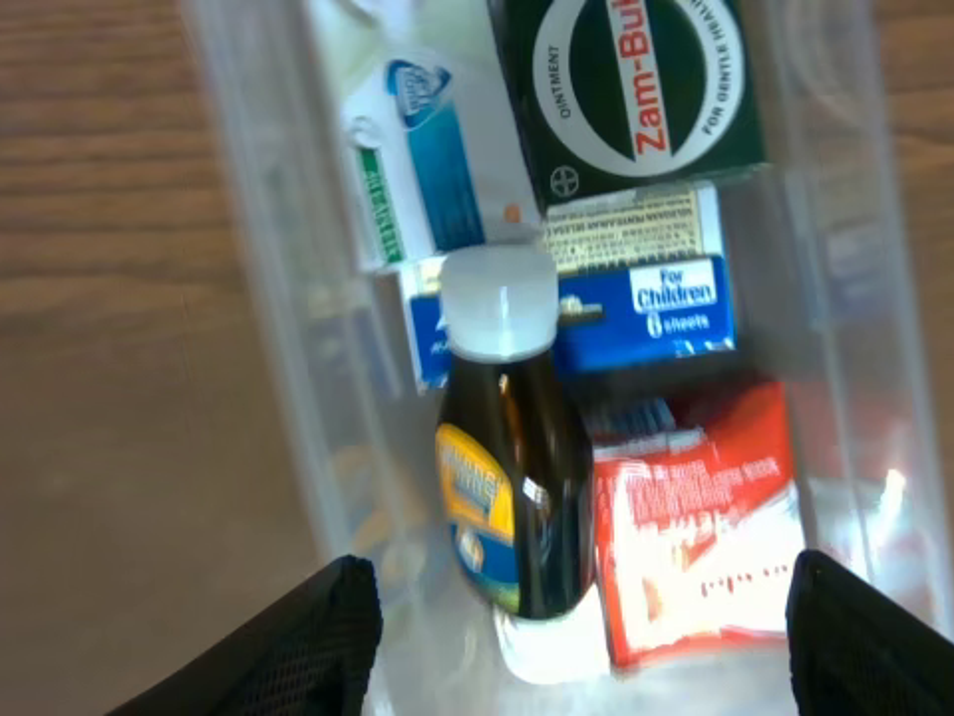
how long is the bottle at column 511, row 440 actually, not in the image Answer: 10.6 cm
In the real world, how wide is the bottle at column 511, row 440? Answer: 4.0 cm
